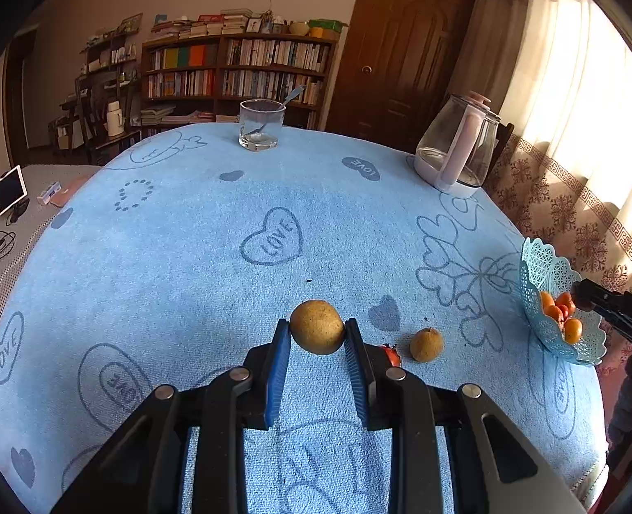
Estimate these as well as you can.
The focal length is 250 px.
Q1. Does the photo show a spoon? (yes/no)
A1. Yes.

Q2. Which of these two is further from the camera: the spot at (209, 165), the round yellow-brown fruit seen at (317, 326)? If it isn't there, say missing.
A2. The spot at (209, 165).

